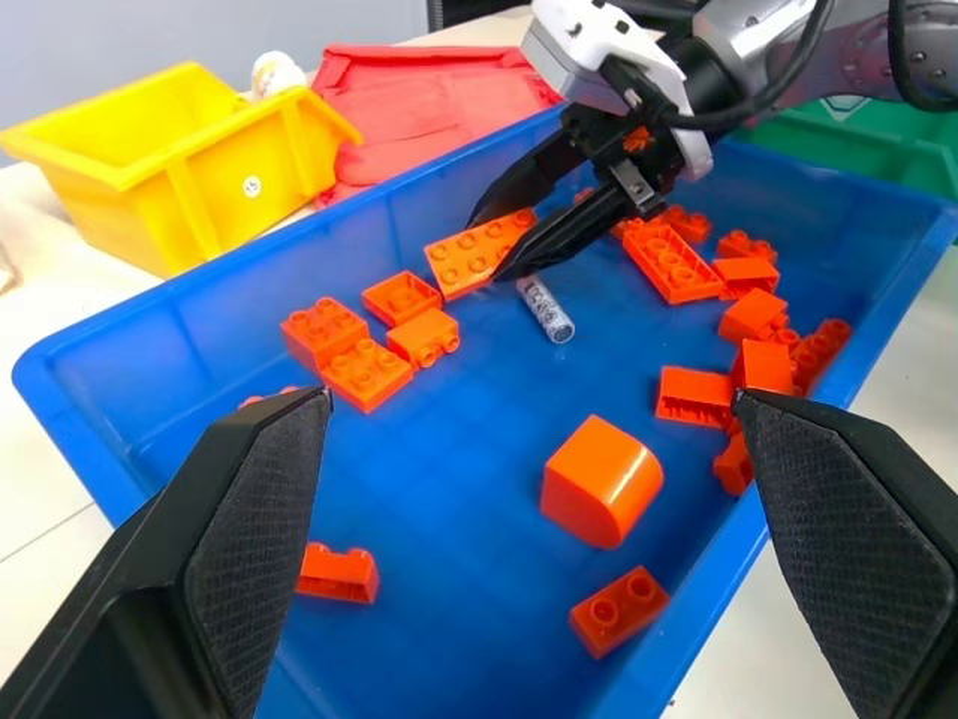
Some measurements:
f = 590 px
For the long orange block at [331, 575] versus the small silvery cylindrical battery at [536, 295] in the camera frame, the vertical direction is down.
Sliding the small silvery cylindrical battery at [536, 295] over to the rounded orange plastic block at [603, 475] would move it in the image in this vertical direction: down.
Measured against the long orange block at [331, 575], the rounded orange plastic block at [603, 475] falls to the right in the image.
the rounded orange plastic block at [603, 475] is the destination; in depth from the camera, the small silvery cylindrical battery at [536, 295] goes closer
